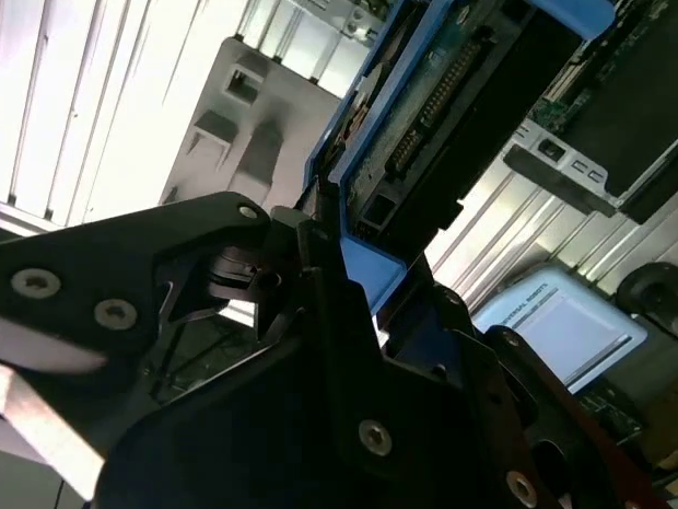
- Please verify whether the lens is less than 1.1 m from the spot at 185,120.
A: No
B: Yes
- B
- Nearer to camera: the spot at 525,12, or the spot at 234,102?
A: the spot at 525,12
B: the spot at 234,102
- A
- For the spot at 611,45 and the spot at 23,169, whose distance to the camera is larger?
A: the spot at 23,169
B: the spot at 611,45
- A
- How far off is the spot at 150,65 from whoever took this picture?
A: 0.815 m
B: 0.410 m
C: 1.622 m
- B
- distance the spot at 525,12 and the spot at 150,65
A: 0.092 m
B: 0.401 m
C: 0.192 m
- B
- Distance between the spot at 185,120 and the spot at 234,102 please
A: 0.058 m
B: 0.027 m
- A
- How far is it from the spot at 525,20 over to the spot at 23,169?
A: 2.905 m
B: 0.936 m
C: 1.649 m
D: 0.531 m
- D
